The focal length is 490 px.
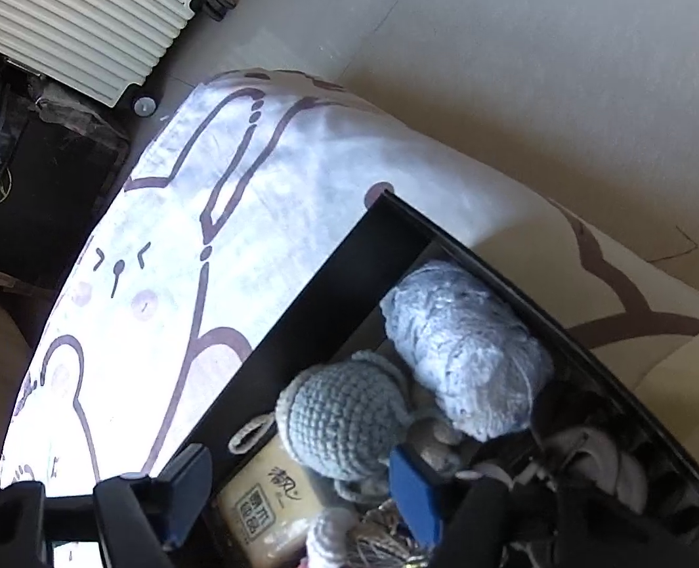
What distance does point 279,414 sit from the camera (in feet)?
0.647

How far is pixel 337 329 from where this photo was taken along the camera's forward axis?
0.215 m

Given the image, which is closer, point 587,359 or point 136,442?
point 587,359

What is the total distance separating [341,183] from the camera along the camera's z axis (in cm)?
29.5

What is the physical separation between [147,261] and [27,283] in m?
0.714

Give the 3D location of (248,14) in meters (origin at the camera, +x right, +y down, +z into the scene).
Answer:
(-0.182, -0.531, 0.836)

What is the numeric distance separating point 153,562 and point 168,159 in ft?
1.432

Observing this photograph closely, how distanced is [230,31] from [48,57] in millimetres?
367

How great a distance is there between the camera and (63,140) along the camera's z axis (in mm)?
818

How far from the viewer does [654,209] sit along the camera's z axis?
0.335 metres

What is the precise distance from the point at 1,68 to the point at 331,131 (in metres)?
1.227

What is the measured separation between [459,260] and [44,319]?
105.1cm

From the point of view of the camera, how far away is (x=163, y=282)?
1.235 ft

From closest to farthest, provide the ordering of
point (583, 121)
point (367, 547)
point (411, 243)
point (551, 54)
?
1. point (367, 547)
2. point (411, 243)
3. point (583, 121)
4. point (551, 54)

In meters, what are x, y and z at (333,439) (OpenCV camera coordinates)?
(-0.005, 0.058, 0.176)

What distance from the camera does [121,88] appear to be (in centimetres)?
88.3

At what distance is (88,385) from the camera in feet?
1.348

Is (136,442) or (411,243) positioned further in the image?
(136,442)

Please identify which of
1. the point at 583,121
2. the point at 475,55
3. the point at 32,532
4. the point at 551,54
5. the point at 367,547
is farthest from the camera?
the point at 475,55

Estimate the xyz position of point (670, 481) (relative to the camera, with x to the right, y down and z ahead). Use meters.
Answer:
(0.101, 0.057, 0.118)

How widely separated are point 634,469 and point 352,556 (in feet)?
0.349

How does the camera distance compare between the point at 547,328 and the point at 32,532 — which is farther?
the point at 547,328

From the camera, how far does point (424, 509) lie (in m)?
0.098
